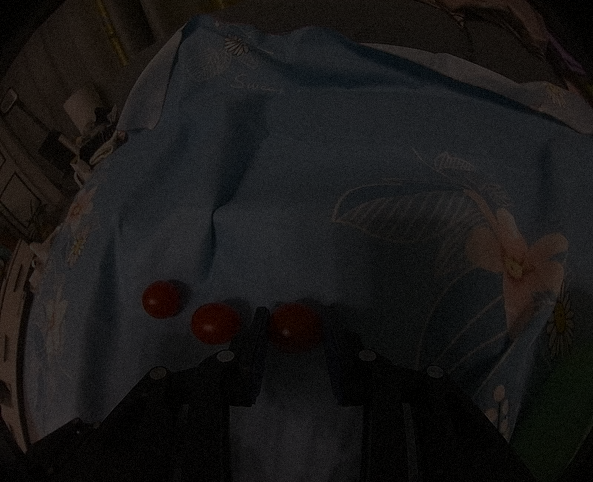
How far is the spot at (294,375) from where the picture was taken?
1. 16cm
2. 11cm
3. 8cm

2

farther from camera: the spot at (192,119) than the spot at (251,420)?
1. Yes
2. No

1

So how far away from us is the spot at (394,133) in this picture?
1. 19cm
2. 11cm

1

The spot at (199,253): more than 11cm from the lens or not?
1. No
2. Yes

2

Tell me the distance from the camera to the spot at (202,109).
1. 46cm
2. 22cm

2

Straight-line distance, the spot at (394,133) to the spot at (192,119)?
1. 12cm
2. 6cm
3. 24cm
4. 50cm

3

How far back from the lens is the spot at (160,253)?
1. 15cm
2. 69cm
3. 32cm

1

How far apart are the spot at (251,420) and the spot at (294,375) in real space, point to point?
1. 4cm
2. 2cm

1

